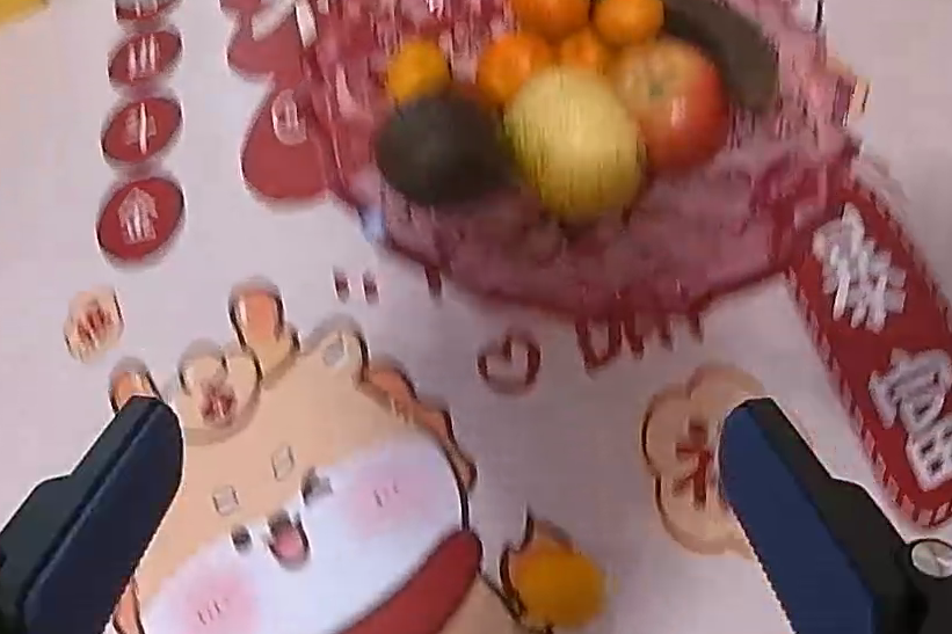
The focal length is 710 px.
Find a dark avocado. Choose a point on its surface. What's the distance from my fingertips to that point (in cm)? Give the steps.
Where the fingertips would meet: pixel (440, 398), depth ~ 13.1 cm
Dark avocado: pixel (441, 151), depth ~ 29.6 cm
Forward = object depth - fingertip depth = 29.6 - 13.1 = 16.5 cm
Right of the fingertips ~ 0.0 cm
Down from the fingertips ~ -6.0 cm
Straight-line distance = sqrt(forward**2 + right**2 + down**2) = sqrt(16.5**2 + 0.0**2 + (-6.0)**2) = 17.6 cm
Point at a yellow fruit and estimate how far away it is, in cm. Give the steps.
Location: (574, 145)
Opposite edges: (550, 66), (600, 215)
Apparent size = sqrt((600 - 550)**2 + (215 - 66)**2) = 157 px
Real size ~ 7.4 cm
Distance from the camera = focal length * real size / apparent size = 710 * 7.4 / 157 = 33.5 cm
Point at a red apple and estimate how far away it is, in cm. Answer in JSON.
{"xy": [673, 104], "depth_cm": 33.2}
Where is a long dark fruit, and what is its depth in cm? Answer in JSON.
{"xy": [736, 41], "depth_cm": 34.1}
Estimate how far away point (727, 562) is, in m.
0.265
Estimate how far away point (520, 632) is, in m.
0.256
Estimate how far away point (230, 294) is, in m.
0.349
